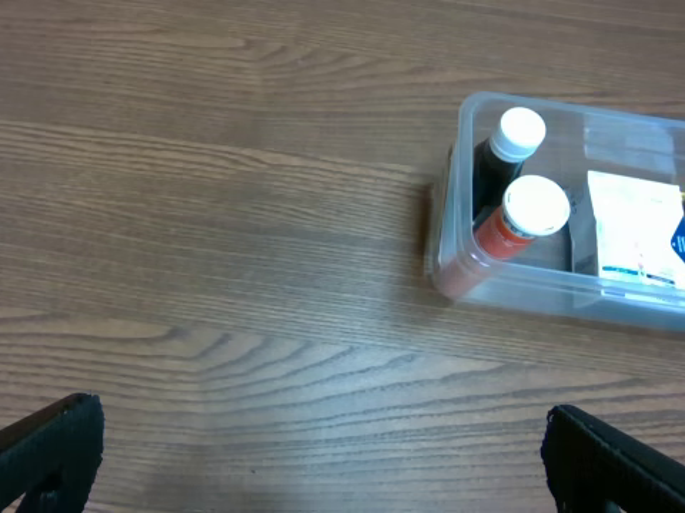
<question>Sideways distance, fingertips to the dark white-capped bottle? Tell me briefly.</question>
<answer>11.7 cm to the right or so.</answer>
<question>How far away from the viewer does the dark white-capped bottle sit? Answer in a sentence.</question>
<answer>Its depth is about 29.4 cm.</answer>
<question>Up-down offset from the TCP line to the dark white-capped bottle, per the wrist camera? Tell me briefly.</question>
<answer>0.4 cm up relative to the gripper axis.</answer>
